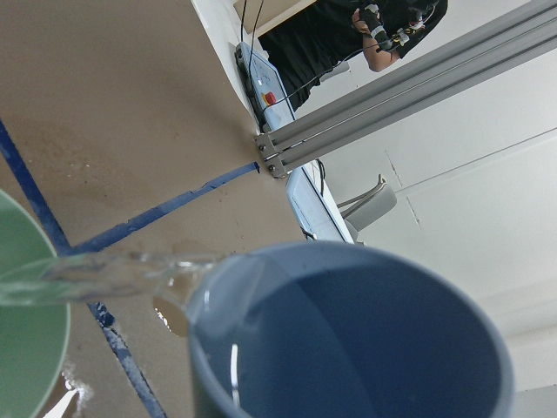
**Find the distance between the spot at pixel (163,388) and the camera. Report lengths in millimeters. Return JSON.**
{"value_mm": 273}

**need distance the spot at pixel (328,247) to the stream at pixel (113,274)
Report lengths in millimeters. Return JSON.**
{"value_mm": 151}

**Can you tell if the stream at pixel (113,274) is more than 200 mm away from the camera? Return JSON.**
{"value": true}

**How far off is the spot at pixel (162,334) from whoever took this picture, in millimeters? Return JSON.**
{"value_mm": 291}

**Estimate the true distance between the spot at pixel (137,105) and the spot at pixel (523,26). Report lengths in millimeters. Return JSON.**
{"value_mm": 433}

**How far is the spot at pixel (210,202) from where the picture was taken, in millimeters? Return JSON.**
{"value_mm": 421}

